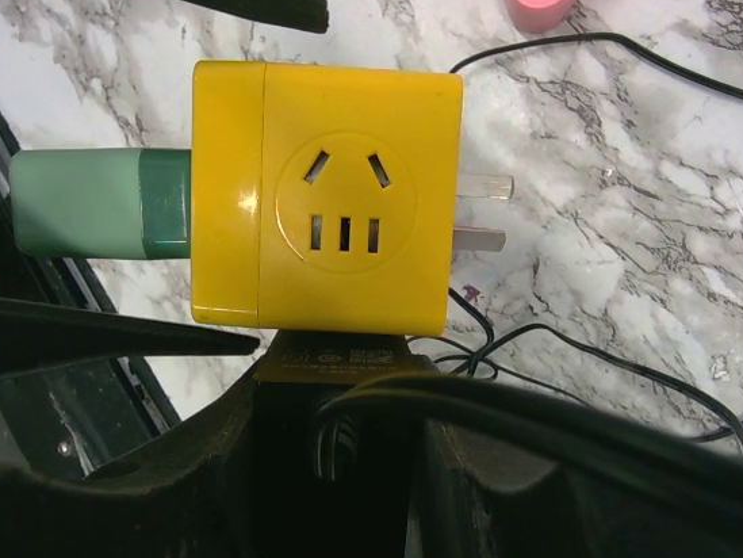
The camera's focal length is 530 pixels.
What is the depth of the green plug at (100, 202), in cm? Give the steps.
True size ≈ 2.5 cm
Opposite edges: (100, 149), (100, 258)
Apparent size = 258 − 149 = 109 px
Depth = focal length × true size ÷ apparent size = 530 × 2.5 ÷ 109 = 12.2 cm
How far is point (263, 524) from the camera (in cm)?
10.6
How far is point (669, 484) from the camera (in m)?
0.033
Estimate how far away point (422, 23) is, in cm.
28.0
